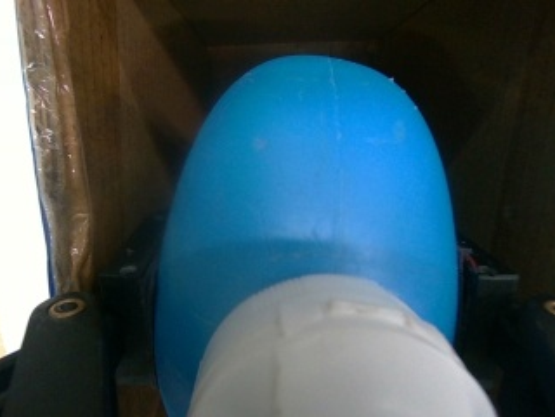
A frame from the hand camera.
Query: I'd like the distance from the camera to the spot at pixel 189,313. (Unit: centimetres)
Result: 7.0 cm
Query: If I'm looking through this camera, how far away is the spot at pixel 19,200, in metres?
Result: 0.231 m
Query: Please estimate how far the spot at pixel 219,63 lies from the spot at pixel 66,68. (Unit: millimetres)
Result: 165 mm
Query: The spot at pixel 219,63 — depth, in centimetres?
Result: 21.4 cm
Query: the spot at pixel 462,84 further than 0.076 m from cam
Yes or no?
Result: yes
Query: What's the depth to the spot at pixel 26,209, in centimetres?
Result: 23.2 cm
